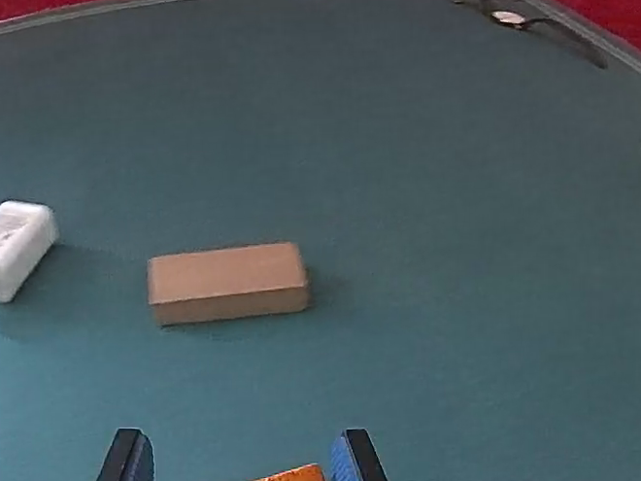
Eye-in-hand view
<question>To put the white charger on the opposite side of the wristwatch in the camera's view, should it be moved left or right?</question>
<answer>right</answer>
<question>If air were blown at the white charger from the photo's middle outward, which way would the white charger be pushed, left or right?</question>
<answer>left</answer>
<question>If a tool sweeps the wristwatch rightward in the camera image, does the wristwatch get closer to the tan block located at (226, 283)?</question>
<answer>no</answer>
